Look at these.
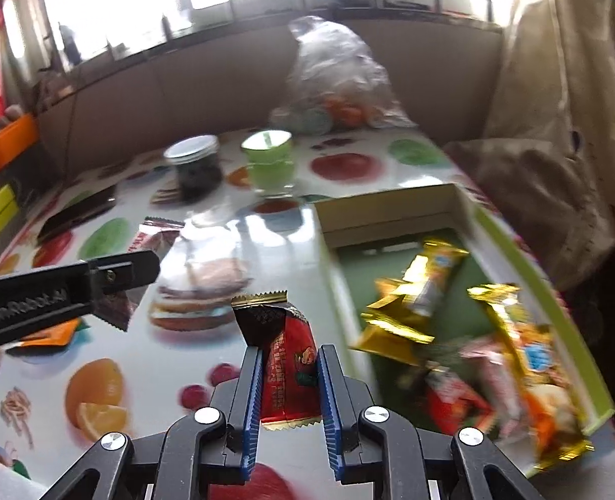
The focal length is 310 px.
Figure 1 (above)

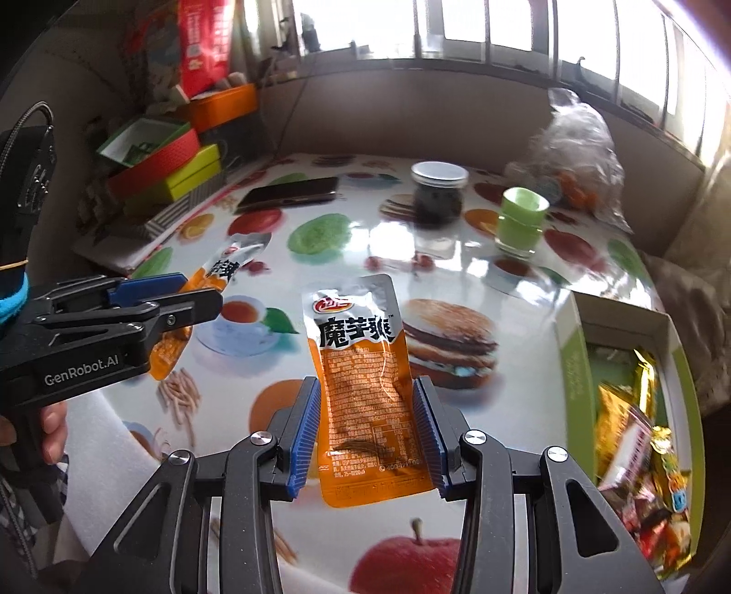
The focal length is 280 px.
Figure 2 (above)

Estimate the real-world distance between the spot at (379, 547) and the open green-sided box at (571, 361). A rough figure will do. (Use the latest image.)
The spot at (379, 547) and the open green-sided box at (571, 361) sit about 18 cm from each other.
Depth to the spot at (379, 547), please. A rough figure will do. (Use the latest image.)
The spot at (379, 547) is at a depth of 12 cm.
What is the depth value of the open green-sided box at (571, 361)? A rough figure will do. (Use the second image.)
The camera is separated from the open green-sided box at (571, 361) by 17 cm.
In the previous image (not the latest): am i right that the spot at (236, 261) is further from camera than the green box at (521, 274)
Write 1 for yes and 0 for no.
1
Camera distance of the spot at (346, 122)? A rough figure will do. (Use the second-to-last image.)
From where the picture was taken, the spot at (346, 122) is about 49 cm away.
